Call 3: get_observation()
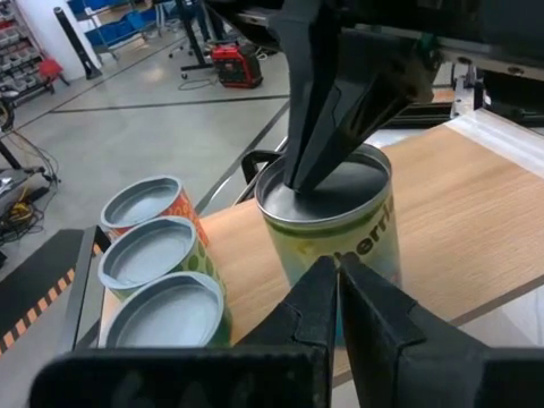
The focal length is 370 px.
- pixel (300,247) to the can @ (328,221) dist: 1.9 cm
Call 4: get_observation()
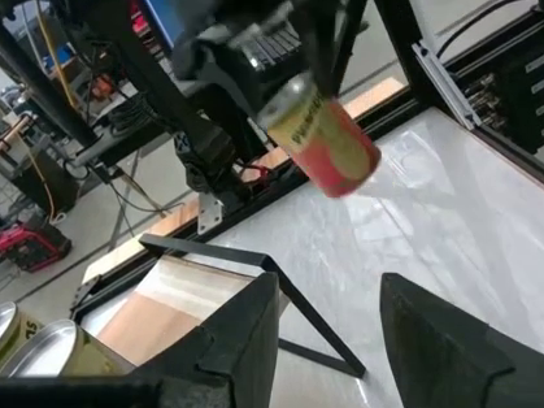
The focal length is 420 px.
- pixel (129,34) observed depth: 56.9 cm
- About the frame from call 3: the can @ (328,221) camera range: 15.1 cm
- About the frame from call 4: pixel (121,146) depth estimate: 105.9 cm
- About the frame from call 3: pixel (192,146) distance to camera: 297.1 cm
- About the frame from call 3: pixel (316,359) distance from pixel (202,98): 396.5 cm
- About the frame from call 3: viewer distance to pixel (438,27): 14.1 cm
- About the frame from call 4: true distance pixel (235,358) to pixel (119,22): 59.1 cm
